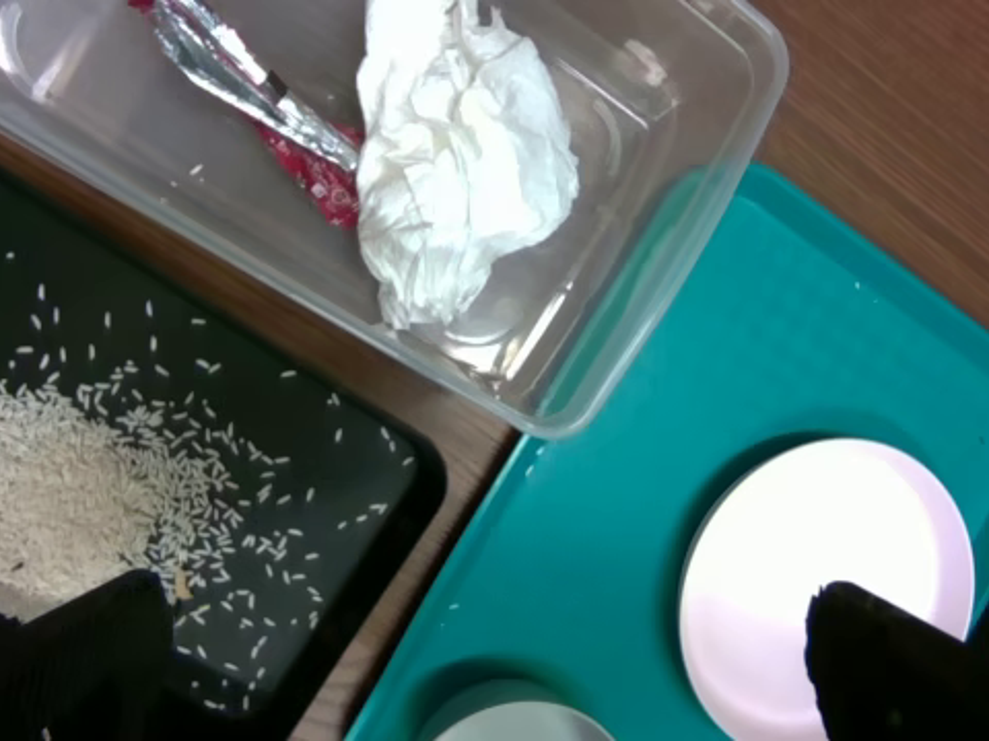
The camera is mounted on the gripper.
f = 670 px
How far is the teal tray seen at (808, 348) laterally from where the fingertips are? (in cm) A rough figure will do.
right by 18 cm
How far left or right of the fingertips is the white tissue seen at (470, 163)? (in cm) A rough figure will do.
left by 1 cm
distance from camera to the teal tray seen at (808, 348)? (in cm) A rough figure will do.
38 cm
How far ahead of your fingertips is the white tissue seen at (470, 163), counting only the way the gripper faces? (in cm) A rough figure will do.
23 cm
